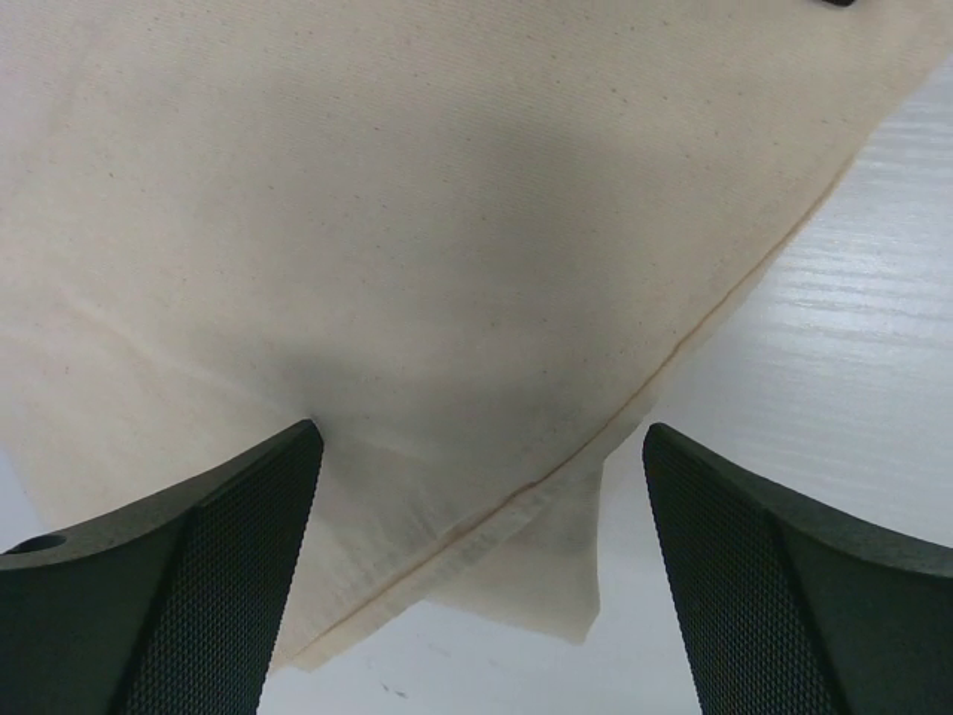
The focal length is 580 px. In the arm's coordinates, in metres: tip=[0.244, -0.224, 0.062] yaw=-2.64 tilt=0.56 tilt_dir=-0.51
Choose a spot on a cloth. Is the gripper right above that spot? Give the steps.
Cloth: at (441, 230)
Going straight down, the gripper lands at: (513, 395)
Gap right in the image: about -0.023 m
Gap up in the image: about 0.048 m
Image right, in the arm's axes = (cos(yaw), sin(yaw)) = (cos(-2.64), sin(-2.64)) = (-0.877, -0.481)
Image up, in the arm's axes = (-sin(yaw), cos(yaw)) = (0.481, -0.877)
Move = gap right * image right + gap up * image up = -0.023 * (-0.877, -0.481) + 0.048 * (0.481, -0.877) = (0.043, -0.031) m
Target = tip + move = (0.244, -0.224) + (0.043, -0.031) = (0.287, -0.255) m
Length of the move = sqrt(0.043^2 + (-0.031)^2) = 0.053 m
Lined up (within 0.02 m)? 0.053 >= 0.02, so no
